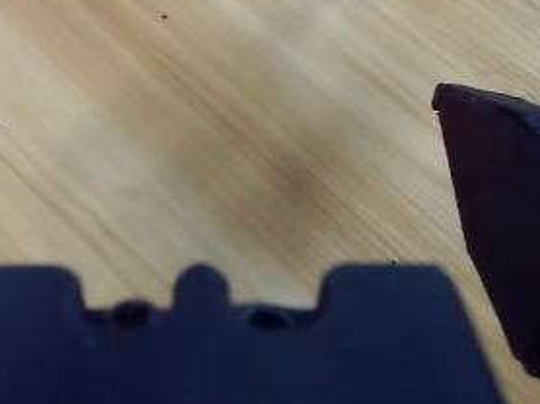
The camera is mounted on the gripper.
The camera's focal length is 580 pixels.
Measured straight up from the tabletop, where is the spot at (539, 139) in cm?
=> 18.1 centimeters
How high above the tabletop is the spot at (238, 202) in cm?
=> 0.0 centimeters
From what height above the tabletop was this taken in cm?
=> 26.8 centimeters
